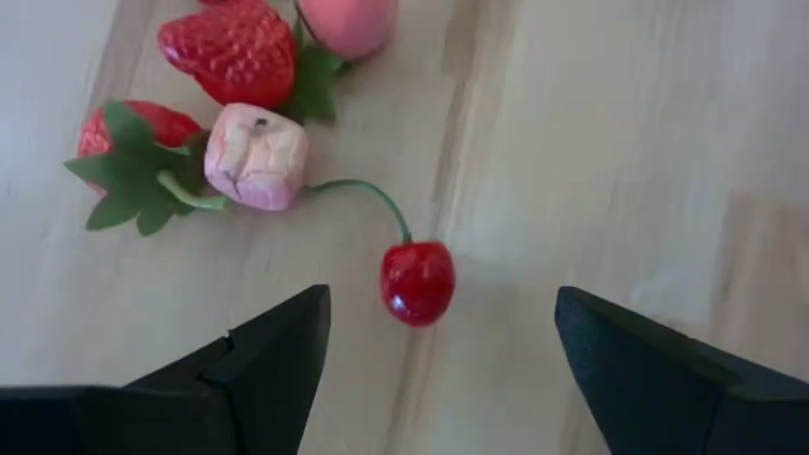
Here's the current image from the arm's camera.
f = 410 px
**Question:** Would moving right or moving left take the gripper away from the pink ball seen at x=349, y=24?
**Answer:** right

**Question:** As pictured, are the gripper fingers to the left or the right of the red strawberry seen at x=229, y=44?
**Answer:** right

